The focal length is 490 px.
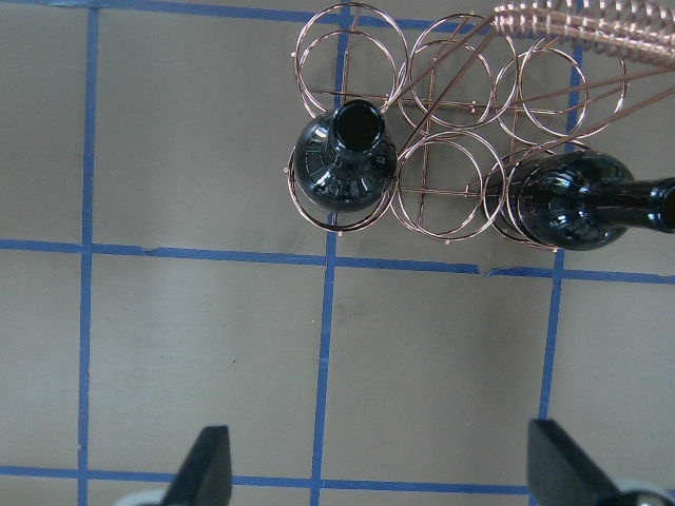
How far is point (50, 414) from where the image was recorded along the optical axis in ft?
1.649

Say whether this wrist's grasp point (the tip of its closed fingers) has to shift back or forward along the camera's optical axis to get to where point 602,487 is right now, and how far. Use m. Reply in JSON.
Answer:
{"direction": "back", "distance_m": 0.049}

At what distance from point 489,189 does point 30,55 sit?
0.457 meters

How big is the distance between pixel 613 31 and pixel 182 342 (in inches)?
17.84

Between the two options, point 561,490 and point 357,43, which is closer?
point 561,490

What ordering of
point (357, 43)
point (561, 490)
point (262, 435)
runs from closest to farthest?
point (561, 490) < point (357, 43) < point (262, 435)

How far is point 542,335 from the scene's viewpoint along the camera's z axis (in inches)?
20.21

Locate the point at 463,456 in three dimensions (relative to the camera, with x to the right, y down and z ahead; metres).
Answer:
(0.128, 0.222, 0.522)

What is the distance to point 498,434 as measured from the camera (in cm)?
52.2

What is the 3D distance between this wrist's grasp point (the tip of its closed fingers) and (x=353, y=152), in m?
0.135

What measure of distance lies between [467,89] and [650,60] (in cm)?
32.2

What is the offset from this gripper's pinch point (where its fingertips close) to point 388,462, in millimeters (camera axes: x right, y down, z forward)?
(37, 167, 360)

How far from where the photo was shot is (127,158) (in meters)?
0.482

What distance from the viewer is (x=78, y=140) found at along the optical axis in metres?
0.479

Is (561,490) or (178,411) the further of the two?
(178,411)

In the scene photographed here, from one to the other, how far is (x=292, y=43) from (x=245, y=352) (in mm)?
314

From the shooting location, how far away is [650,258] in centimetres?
51.0

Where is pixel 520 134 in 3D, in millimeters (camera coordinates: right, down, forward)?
(179, -117, 494)

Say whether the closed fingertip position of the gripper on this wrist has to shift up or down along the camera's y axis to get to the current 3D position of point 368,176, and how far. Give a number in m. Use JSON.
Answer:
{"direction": "up", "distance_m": 0.108}

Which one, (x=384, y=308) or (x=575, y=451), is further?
(x=384, y=308)

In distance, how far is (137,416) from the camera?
1.661ft

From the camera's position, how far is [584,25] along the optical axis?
0.171m

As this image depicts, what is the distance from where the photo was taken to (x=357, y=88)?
1.591 ft

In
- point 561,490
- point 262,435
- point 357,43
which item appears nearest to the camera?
point 561,490

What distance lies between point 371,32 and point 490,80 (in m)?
0.127

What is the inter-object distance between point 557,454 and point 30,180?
0.524 metres

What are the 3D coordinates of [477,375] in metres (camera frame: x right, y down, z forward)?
(0.141, 0.133, 0.515)
